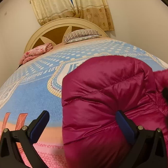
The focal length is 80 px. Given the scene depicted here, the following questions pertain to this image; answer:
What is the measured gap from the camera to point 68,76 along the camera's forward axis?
0.144 meters

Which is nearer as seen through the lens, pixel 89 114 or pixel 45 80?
pixel 89 114

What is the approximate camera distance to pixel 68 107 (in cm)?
12.1

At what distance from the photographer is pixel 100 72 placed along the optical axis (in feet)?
0.401

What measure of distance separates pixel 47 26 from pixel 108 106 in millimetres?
1695

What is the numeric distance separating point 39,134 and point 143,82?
0.177 metres

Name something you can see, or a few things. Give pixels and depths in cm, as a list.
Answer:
- bed (25,93): 29.8 cm

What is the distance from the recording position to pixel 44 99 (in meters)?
0.246

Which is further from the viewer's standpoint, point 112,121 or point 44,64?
point 44,64

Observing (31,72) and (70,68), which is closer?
(70,68)

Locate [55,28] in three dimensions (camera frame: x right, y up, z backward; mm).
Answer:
(-539, 1076, -1160)

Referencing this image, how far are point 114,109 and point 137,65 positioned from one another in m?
0.091

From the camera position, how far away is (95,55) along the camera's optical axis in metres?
0.455

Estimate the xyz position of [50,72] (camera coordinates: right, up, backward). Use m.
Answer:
(-0.175, 0.060, -0.393)

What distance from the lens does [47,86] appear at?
30.1 centimetres

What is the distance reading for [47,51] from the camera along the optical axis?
1.024 m

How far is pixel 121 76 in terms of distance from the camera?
11.6cm

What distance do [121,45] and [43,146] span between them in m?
0.773
